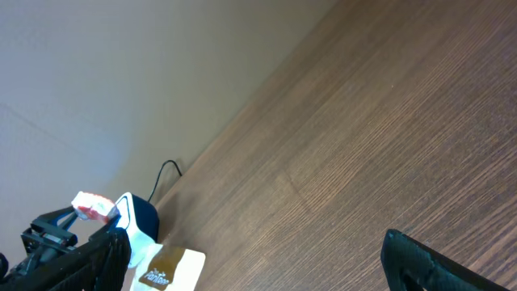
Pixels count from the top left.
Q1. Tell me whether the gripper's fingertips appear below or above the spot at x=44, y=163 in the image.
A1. below

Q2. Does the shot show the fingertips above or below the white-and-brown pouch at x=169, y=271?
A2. above

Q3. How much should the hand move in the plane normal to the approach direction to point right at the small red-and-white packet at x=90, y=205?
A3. left: 27.9 centimeters, down: 20.2 centimeters

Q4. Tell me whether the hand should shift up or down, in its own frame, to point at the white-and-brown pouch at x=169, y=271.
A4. down

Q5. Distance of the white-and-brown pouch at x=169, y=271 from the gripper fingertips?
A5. 35.6 centimeters

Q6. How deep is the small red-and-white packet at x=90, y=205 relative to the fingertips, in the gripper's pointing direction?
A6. 27.9 centimeters

